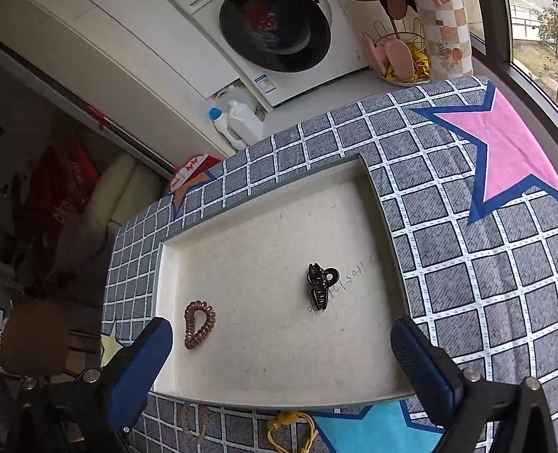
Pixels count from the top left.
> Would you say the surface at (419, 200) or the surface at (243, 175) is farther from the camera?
the surface at (243, 175)
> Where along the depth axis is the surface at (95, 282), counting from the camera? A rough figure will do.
152 centimeters
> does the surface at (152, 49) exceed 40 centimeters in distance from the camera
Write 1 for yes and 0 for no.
1
